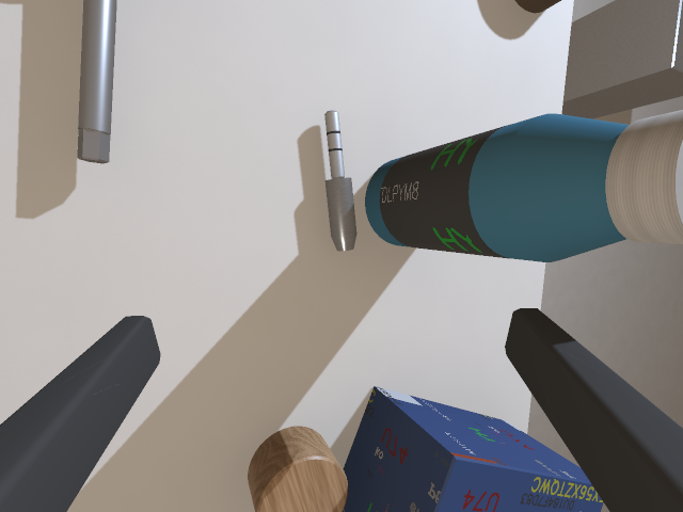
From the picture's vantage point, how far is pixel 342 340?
181 mm

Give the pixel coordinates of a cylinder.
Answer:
(297, 474)

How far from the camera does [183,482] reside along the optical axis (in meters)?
0.156

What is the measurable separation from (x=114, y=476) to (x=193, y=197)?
0.117 m

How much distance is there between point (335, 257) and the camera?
0.175m

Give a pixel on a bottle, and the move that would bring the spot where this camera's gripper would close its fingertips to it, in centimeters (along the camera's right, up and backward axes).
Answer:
[536, 189], offset (5.4, 3.9, 0.3)

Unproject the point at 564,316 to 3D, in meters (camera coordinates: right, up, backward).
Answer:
(1.041, -0.282, -1.686)

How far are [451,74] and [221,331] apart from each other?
0.175 metres

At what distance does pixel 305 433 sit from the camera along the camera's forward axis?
0.554ft

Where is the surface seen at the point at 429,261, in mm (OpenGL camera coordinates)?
(48, -3, -198)

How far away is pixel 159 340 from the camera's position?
0.148 metres

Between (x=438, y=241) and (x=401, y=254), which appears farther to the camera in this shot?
(x=401, y=254)

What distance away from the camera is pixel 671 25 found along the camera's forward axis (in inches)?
41.40

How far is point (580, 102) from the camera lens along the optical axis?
1.347 meters

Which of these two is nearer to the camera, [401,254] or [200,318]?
[200,318]

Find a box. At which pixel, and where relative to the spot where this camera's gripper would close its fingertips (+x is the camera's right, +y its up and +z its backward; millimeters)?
[455, 463], offset (44, -55, -34)

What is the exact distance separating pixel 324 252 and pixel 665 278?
2.564 metres

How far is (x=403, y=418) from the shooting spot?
16.2 cm

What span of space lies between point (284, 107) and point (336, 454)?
0.563ft

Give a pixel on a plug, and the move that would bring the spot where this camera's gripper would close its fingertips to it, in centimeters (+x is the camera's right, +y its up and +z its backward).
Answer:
[338, 190], offset (0.1, 5.0, -6.2)
